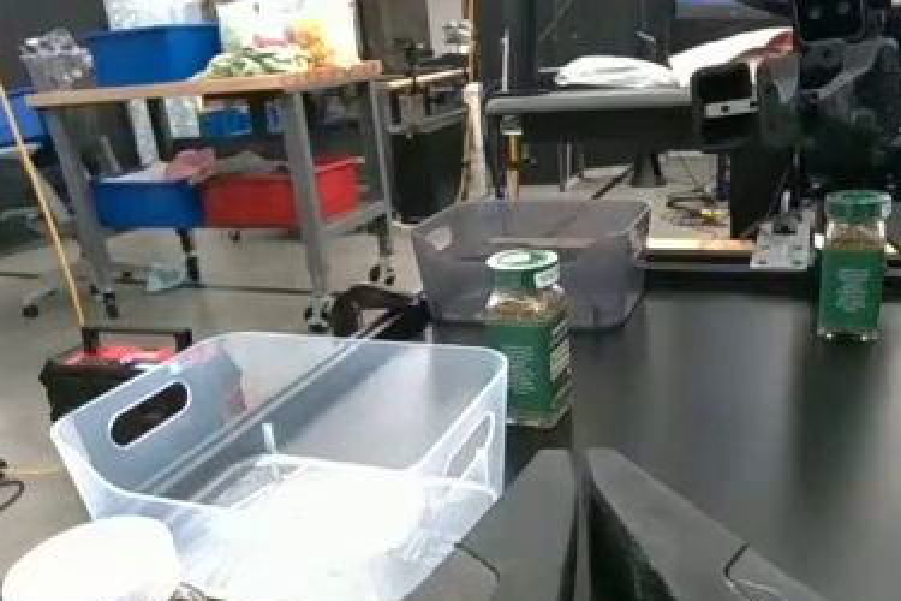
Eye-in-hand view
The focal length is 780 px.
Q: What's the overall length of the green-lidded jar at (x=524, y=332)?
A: 114 millimeters.
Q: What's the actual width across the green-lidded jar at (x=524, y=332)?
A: 50 millimeters.
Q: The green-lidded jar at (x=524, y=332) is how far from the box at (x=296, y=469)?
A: 162 millimeters.
